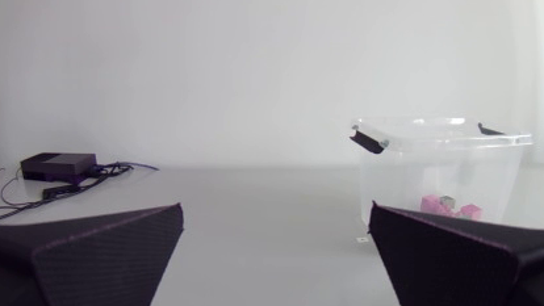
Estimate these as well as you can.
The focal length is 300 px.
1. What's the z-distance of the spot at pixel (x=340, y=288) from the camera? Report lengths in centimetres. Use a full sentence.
The estimated depth of the spot at pixel (x=340, y=288) from the camera is 33.8 centimeters.
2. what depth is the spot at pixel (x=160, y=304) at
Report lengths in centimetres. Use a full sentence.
The camera is separated from the spot at pixel (x=160, y=304) by 30.7 centimeters.
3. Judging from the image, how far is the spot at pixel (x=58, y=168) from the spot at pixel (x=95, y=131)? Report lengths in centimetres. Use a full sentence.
Measured point to point, the spot at pixel (x=58, y=168) and the spot at pixel (x=95, y=131) are 18.3 centimeters apart.
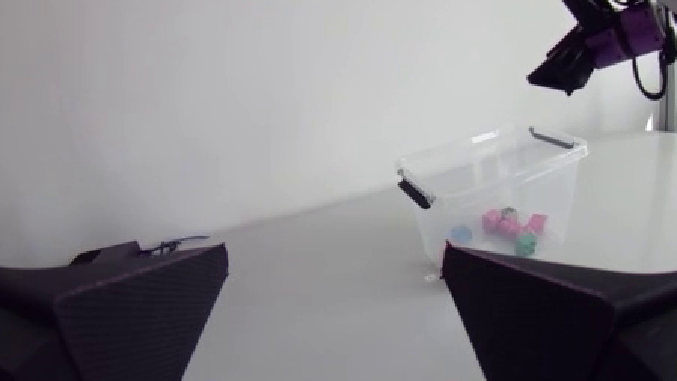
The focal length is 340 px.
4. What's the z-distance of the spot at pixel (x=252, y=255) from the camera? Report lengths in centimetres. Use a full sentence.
The estimated depth of the spot at pixel (x=252, y=255) from the camera is 74.0 centimeters.
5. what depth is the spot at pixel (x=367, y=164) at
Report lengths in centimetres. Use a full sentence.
The camera is separated from the spot at pixel (x=367, y=164) by 86.8 centimeters.
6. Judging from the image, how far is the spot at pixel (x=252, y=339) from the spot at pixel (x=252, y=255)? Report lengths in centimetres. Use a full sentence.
Measured point to point, the spot at pixel (x=252, y=339) and the spot at pixel (x=252, y=255) are 26.8 centimeters apart.
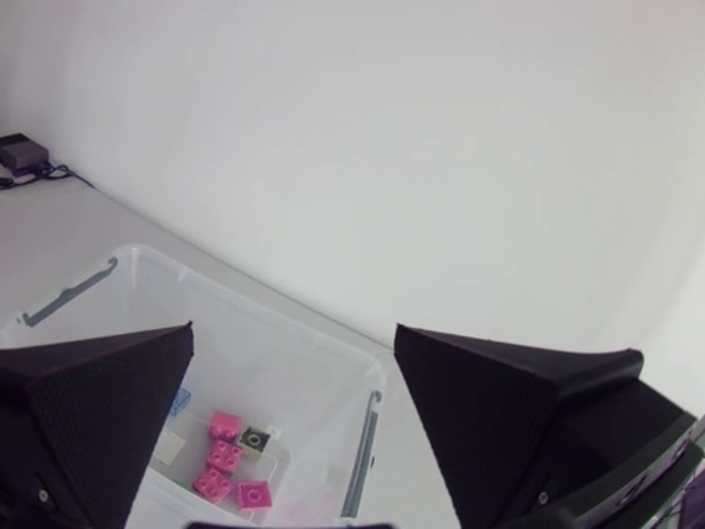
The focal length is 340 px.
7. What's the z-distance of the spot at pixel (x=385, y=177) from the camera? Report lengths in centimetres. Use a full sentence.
The estimated depth of the spot at pixel (x=385, y=177) from the camera is 50.2 centimeters.
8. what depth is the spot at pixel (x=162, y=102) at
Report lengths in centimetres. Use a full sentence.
The camera is separated from the spot at pixel (x=162, y=102) by 52.3 centimeters.
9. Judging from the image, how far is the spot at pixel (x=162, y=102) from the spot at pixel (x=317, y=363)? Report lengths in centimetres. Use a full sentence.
Measured point to point, the spot at pixel (x=162, y=102) and the spot at pixel (x=317, y=363) are 57.7 centimeters apart.
